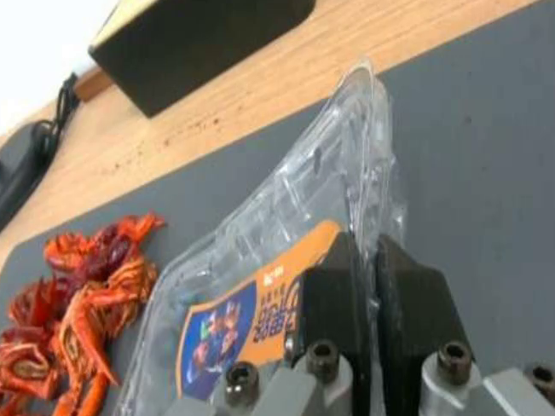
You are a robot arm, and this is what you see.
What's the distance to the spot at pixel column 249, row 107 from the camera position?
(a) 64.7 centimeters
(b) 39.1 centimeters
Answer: b
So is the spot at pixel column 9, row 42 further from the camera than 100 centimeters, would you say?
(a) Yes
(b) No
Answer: b
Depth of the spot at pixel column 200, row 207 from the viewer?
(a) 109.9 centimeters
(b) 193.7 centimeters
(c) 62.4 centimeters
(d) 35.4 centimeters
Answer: d
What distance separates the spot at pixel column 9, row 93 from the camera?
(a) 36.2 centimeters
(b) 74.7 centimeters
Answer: b
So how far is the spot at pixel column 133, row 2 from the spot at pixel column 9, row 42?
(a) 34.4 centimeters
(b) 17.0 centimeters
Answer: a
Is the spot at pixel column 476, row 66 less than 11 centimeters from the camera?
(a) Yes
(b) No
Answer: b
